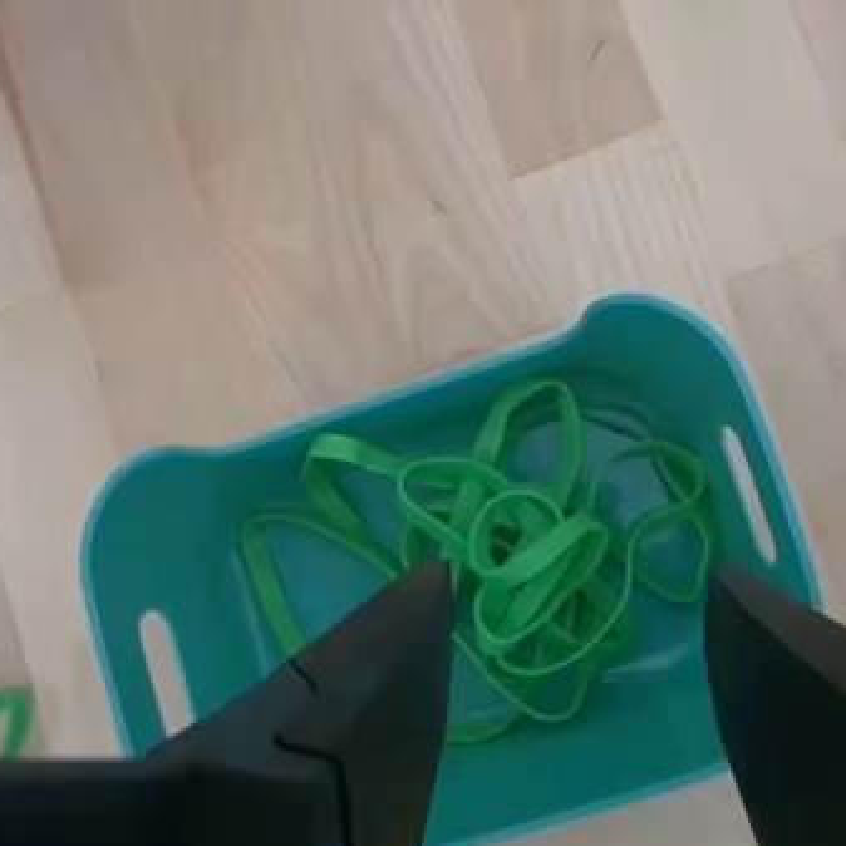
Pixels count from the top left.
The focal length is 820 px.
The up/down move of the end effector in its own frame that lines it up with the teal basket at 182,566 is 46 mm down.
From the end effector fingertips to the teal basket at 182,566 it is 142 mm.
